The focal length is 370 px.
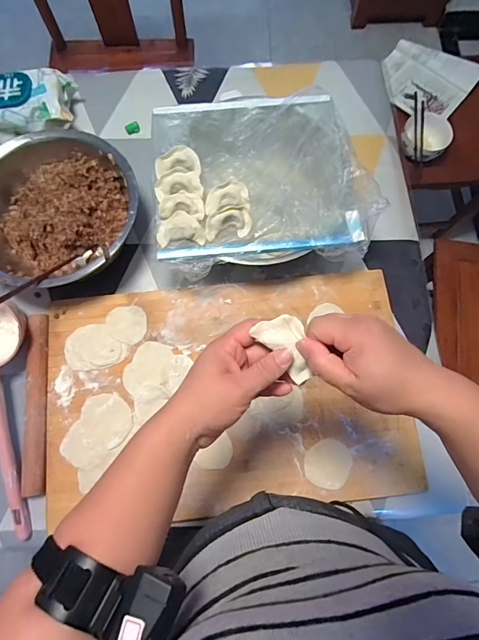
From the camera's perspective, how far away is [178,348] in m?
0.588

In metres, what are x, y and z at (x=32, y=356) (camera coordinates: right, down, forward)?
(-0.320, 0.057, 0.572)

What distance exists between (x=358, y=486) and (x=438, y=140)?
3.228 feet

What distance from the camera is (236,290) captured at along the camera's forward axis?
61.5cm

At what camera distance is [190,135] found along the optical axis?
592 mm

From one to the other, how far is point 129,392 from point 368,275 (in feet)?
1.423

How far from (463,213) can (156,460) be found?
1.518 m

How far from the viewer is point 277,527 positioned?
1.155 feet

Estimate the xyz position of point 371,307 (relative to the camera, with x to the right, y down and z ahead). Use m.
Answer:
(0.217, -0.021, 0.610)

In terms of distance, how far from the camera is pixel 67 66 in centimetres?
115.5

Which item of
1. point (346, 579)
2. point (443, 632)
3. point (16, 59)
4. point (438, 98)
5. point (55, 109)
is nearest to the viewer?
point (443, 632)

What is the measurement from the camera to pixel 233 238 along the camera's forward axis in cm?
54.2

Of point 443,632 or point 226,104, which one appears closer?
point 443,632

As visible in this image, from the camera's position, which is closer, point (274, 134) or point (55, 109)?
point (274, 134)

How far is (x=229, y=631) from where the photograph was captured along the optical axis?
213 mm

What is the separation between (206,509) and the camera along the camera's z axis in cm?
53.3

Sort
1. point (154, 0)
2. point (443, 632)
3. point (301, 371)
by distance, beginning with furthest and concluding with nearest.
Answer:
1. point (154, 0)
2. point (301, 371)
3. point (443, 632)

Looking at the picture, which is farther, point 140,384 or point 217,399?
point 140,384

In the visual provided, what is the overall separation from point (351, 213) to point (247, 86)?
405 mm

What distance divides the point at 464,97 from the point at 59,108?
1145mm

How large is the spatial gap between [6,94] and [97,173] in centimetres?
22.5

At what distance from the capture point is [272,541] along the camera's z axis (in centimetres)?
33.5

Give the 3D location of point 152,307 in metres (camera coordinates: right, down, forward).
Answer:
(-0.142, -0.020, 0.603)
